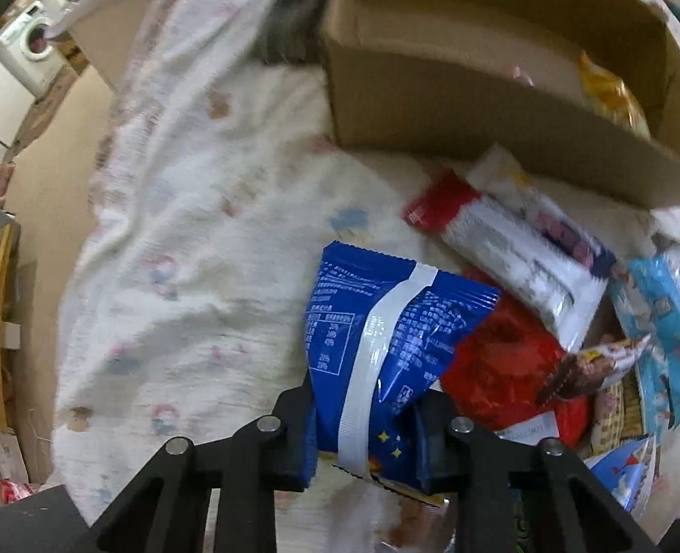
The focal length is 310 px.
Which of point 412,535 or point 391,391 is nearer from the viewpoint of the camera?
point 391,391

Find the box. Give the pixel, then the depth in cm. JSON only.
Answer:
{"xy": [461, 107], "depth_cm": 11.0}

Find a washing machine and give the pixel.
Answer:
[32,42]

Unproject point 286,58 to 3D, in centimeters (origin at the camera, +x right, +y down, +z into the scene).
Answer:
(-4.4, -16.7, 19.1)

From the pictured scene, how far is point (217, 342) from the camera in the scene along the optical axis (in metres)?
0.144

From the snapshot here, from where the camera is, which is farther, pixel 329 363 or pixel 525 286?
pixel 525 286

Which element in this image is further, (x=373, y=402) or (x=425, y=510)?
(x=425, y=510)

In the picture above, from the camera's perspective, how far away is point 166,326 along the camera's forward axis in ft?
0.474

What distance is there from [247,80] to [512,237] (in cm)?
21.5

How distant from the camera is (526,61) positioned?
6.79 inches

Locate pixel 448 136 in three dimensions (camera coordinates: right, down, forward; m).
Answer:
(0.054, -0.073, 0.140)

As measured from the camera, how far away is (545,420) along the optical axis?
106 millimetres

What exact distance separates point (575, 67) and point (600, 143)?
0.173 meters

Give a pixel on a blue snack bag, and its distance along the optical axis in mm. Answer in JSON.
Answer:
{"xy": [391, 328], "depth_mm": 91}

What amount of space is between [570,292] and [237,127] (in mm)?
219

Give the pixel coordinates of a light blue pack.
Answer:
[666, 328]

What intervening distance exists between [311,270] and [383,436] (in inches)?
3.34

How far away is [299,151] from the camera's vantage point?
16.3cm

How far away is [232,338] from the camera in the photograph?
143 mm

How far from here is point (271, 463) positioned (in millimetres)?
66

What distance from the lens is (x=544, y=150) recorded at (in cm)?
12.8

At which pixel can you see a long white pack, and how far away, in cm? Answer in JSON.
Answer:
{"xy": [526, 252], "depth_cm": 11.7}

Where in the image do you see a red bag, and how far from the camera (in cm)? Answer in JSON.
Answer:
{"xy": [507, 367], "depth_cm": 11.8}
